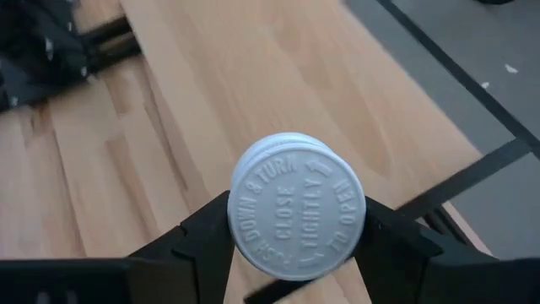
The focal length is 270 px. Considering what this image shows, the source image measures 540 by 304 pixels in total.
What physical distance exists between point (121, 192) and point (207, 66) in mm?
225

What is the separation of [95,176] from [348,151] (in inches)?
13.63

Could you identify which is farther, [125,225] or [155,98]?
[155,98]

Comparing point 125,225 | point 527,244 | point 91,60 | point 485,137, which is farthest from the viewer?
point 485,137

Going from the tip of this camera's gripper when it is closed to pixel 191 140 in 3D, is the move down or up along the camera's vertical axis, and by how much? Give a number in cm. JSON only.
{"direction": "up", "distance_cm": 2.9}

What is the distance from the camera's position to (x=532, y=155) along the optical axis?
1206mm

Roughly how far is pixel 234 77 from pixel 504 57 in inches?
69.28

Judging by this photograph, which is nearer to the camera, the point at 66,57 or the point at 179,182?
the point at 179,182

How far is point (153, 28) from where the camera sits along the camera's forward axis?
0.28m

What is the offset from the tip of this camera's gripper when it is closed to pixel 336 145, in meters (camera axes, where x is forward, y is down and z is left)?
(0.106, -0.025, -0.043)

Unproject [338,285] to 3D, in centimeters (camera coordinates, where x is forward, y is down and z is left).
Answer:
(31.0, 15.0, -8.0)

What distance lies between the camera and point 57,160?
0.39 metres

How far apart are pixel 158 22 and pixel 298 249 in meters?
0.28

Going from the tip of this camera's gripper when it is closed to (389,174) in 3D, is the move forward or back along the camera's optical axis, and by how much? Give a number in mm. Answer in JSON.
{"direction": "forward", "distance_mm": 94}

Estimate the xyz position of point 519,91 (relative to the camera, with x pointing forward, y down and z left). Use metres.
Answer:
(1.328, -0.303, -1.228)

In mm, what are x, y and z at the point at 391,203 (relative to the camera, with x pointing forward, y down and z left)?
(196, 36, -88)

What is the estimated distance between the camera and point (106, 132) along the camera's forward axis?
15.93 inches

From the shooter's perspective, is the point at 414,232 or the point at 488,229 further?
the point at 488,229

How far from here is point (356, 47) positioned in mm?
249

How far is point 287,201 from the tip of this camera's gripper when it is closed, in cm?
2.6

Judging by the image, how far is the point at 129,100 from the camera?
0.42 m

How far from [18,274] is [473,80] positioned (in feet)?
5.74

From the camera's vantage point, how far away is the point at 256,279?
31.7cm

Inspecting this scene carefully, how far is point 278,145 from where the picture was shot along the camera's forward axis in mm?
83

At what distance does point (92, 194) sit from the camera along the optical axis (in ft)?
1.21

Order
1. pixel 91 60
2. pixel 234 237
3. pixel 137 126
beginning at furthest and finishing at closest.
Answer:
pixel 91 60, pixel 137 126, pixel 234 237

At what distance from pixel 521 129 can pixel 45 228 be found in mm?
1725
